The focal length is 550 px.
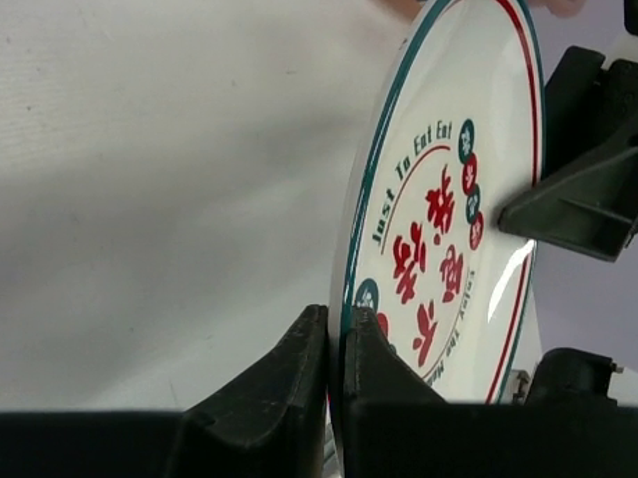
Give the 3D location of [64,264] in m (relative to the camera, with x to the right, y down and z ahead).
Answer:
(-0.124, 0.013, 0.275)

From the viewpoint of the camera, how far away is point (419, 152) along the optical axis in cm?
17.7

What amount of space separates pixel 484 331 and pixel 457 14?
0.156 metres

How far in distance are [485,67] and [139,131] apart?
0.194 meters

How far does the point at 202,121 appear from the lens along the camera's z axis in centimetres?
34.3

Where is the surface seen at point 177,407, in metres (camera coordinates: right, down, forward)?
(-0.082, 0.098, 0.319)

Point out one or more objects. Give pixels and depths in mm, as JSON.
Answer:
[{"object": "plate", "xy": [446, 195], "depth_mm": 210}]

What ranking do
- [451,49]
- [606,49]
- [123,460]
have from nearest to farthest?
[123,460]
[451,49]
[606,49]

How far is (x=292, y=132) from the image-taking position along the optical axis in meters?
0.408

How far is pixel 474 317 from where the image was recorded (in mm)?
260

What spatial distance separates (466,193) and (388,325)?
0.079 metres

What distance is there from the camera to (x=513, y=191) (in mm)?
264

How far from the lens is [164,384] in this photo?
31.5 cm

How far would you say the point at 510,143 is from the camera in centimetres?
24.8

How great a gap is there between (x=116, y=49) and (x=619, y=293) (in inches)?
28.44

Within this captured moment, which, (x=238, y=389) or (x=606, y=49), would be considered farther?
(x=606, y=49)

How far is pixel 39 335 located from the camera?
0.264 m

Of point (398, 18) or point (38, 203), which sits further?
point (398, 18)
